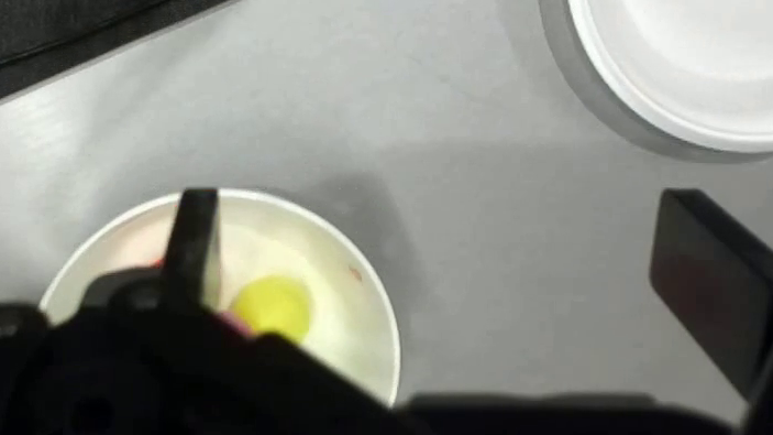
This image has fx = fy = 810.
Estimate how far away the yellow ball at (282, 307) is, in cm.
43.7
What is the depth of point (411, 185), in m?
0.456
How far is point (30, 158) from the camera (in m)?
0.437
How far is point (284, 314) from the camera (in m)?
0.431
